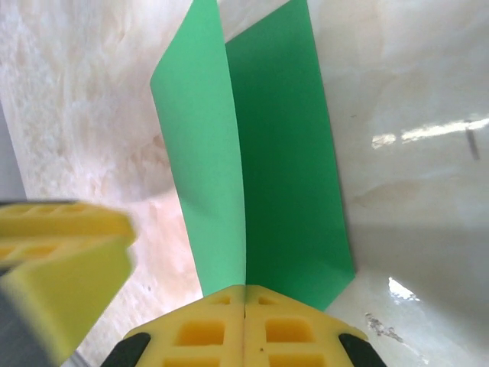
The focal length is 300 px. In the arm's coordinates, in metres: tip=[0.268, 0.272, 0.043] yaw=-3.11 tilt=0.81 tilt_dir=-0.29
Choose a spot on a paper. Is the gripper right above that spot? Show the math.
Paper: at (298, 251)
Going straight down, the gripper lands at: (294, 271)
Error right in the image ≈ 0.000 m
Error up in the image ≈ 0.008 m
Image right, in the arm's axes = (cos(yaw), sin(yaw)) = (cos(-3.11), sin(-3.11)) = (-1.000, -0.032)
Image up, in the arm's axes = (-sin(yaw), cos(yaw)) = (0.032, -1.000)
Move = error right · image right + error up · image up = 0.000 · (-1.000, -0.032) + 0.008 · (0.032, -1.000) = (0.000, -0.008) m
Goal = tip + move = (0.268, 0.272) + (0.000, -0.008) = (0.268, 0.264) m
Distance to move = √(0.000² + (-0.008)²) = 0.008 m
Lined up (within 0.02 m)? 0.008 < 0.02, so yes
